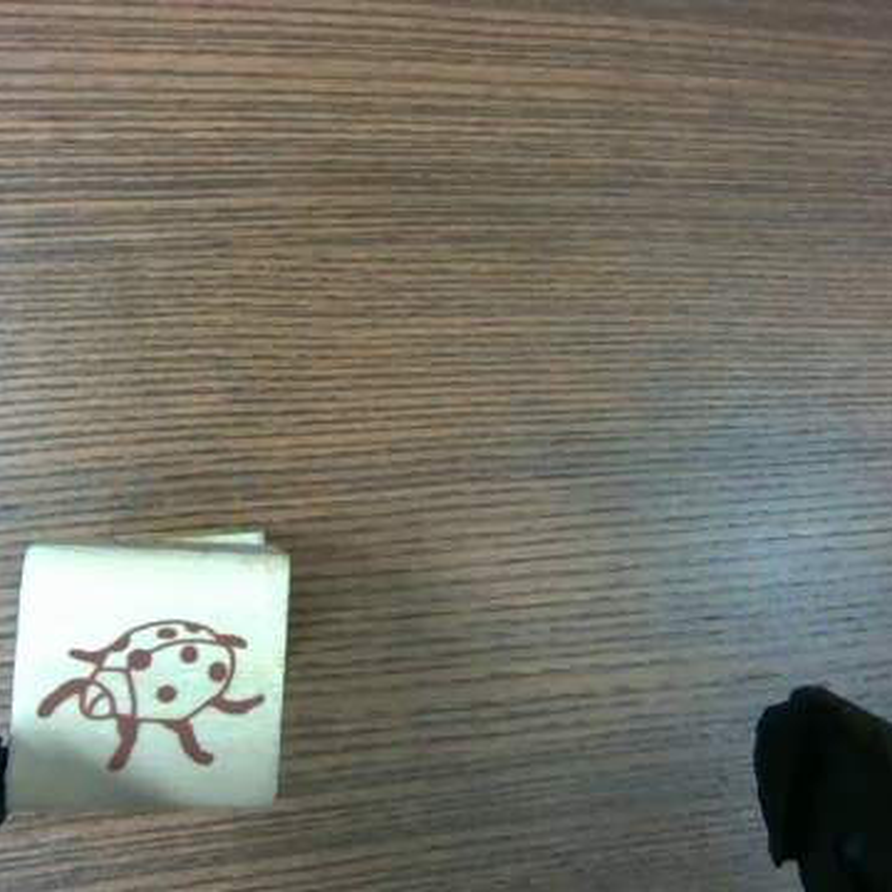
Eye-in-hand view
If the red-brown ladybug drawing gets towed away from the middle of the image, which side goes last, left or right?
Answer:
right
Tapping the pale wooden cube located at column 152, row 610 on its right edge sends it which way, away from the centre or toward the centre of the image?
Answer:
away from the centre
